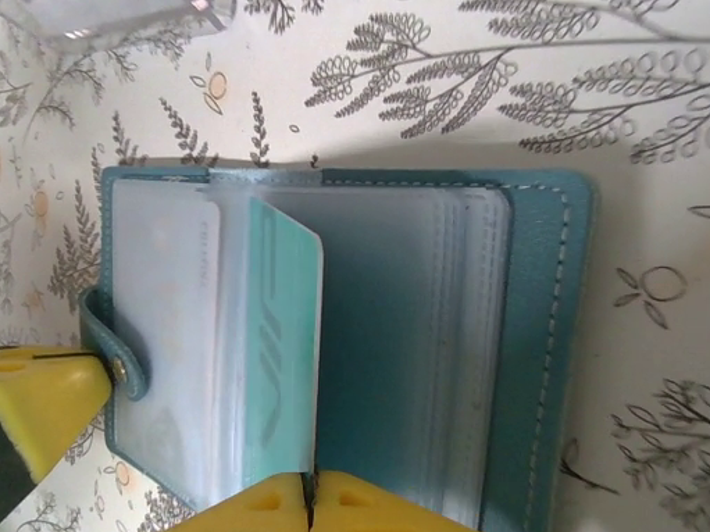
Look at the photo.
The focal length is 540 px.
Prompt: how far ahead of the gripper tips is the holder @ (534,364) along its axis
Report lengths in mm. Leave out the unit.
Response: 10

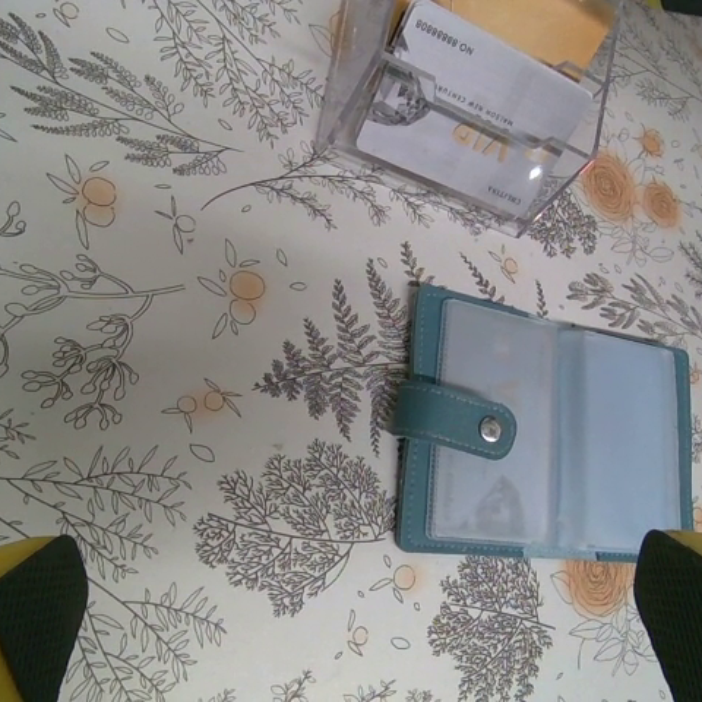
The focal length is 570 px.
Prompt: how far ahead of the gripper tips is the card holder @ (563,439) along its axis
Report lengths in mm. Leave out the unit.
Response: 133

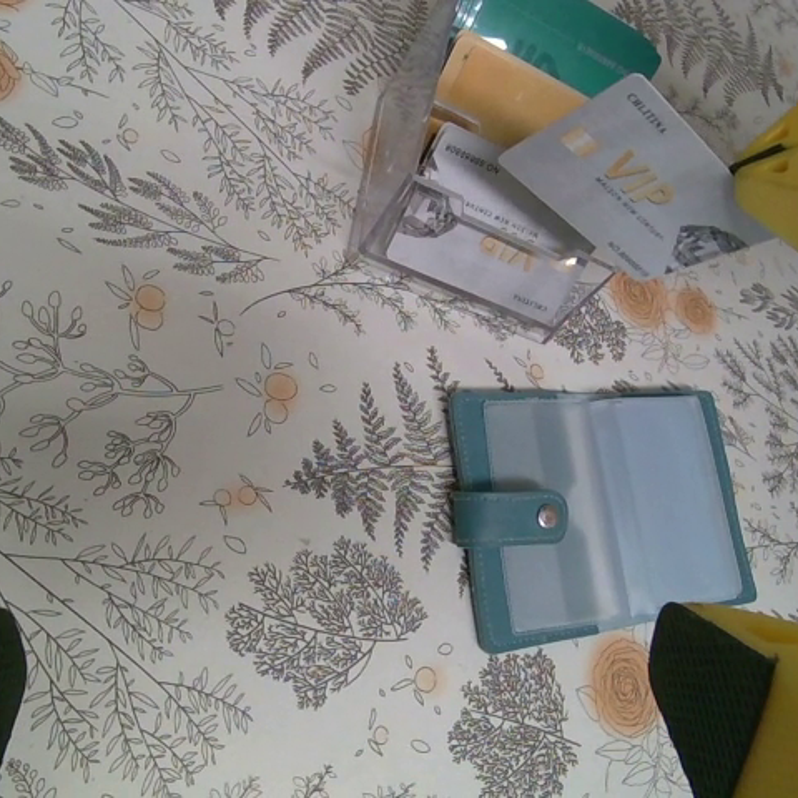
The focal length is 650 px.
Prompt: how far ahead of the gripper tips is the silver VIP card along its axis
Report lengths in mm. Leave out the unit.
Response: 161

